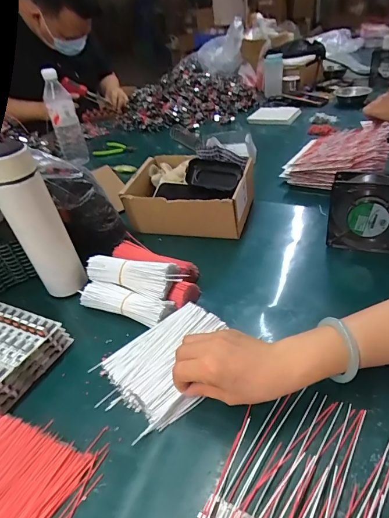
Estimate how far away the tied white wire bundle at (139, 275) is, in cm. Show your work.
Edges: (86, 270), (181, 280)
Real size ≈ 14.3 cm
Size in the image = √((181 - 86)² + (280 - 270)²) = 96 px
Focal length ≈ 350 px
Depth = focal length · real size / size in the image = 350 · 14.3 / 96 = 52.1 cm
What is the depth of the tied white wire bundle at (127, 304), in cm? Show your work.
Edges: (81, 291), (167, 317)
Real size ≈ 13.1 cm
Size in the image = √((167 - 81)² + (317 - 291)²) = 90 px
Depth = focal length · real size / size in the image = 350 · 13.1 / 90 = 50.9 cm
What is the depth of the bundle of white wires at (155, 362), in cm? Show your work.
Edges: (105, 410), (226, 326)
Real size ≈ 18.1 cm
Size in the image = √((226 - 105)² + (410 - 326)²) = 147 px
Depth = focal length · real size / size in the image = 350 · 18.1 / 147 = 43.1 cm
